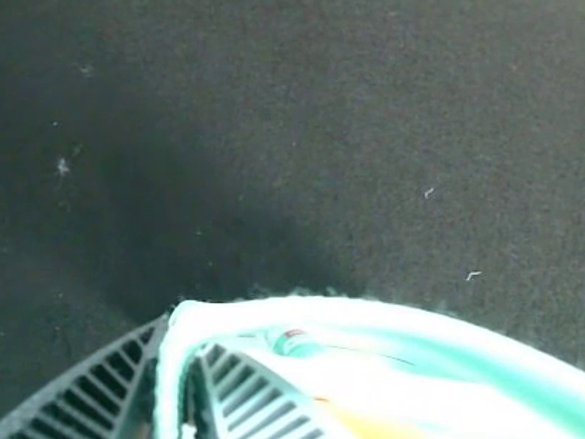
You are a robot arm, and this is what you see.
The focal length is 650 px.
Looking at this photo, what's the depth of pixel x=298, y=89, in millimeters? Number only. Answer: 253
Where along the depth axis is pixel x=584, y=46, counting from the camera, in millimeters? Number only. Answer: 280
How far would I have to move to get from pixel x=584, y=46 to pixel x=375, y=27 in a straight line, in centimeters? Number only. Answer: 8.8
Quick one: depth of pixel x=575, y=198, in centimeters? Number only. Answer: 28.8
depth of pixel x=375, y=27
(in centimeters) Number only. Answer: 26.0
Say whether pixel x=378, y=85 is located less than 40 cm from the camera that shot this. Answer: yes
